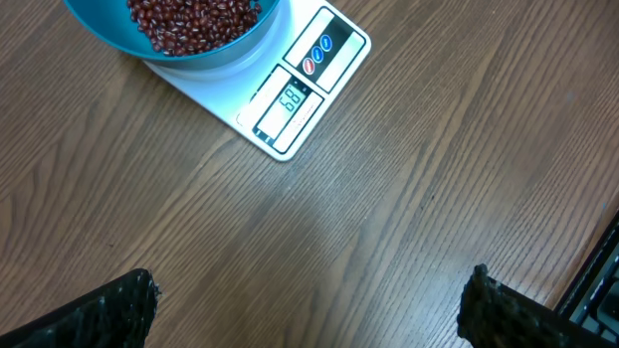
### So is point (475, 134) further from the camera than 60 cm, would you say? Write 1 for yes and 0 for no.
0

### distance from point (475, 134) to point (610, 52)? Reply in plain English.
Approximately 18.1 cm.

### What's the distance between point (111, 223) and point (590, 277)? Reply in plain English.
Around 47.3 cm, point to point.

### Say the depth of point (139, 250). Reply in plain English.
It's about 30.4 cm away.

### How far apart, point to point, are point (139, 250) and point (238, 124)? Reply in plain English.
Looks like 15.0 cm.

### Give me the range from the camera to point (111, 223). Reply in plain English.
Looks like 30.4 cm.

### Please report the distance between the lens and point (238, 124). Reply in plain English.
Roughly 29.6 cm from the viewpoint.

